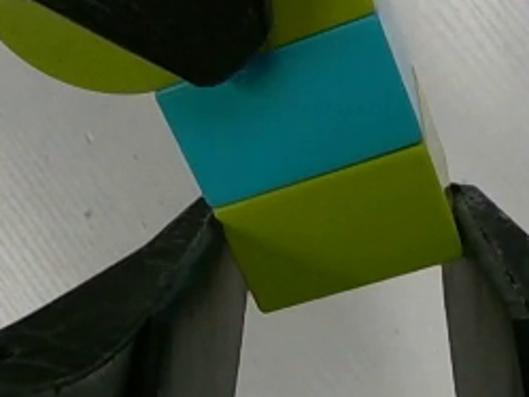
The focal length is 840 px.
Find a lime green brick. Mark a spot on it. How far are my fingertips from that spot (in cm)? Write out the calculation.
Where the fingertips would meet: at (343, 200), depth ≈ 14.9 cm
Lime green brick: at (366, 223), depth ≈ 11.8 cm
Ahead = object depth − fingertip depth = 11.8 − 14.9 = -3.1 cm
Right of the fingertips ≈ 0.3 cm
Down from the fingertips ≈ -0.1 cm
Total distance = √(ahead² + right² + down²) = √((-3.1)² + 0.3² + (-0.1)²) = 3.1 cm
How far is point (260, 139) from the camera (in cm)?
11.3
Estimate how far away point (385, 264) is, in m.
0.12
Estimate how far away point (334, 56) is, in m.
0.11
